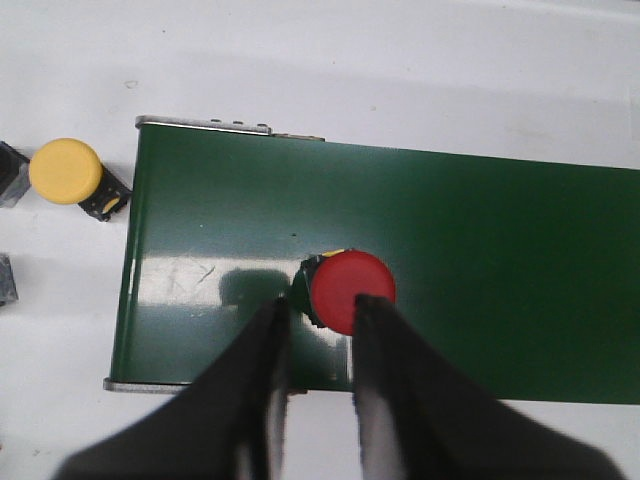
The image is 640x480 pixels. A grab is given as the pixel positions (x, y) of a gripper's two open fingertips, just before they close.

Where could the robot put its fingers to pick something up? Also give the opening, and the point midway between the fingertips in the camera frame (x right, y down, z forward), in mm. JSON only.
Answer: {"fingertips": [[56, 223], [110, 140]], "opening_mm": 60, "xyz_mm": [-146, -22, 305]}

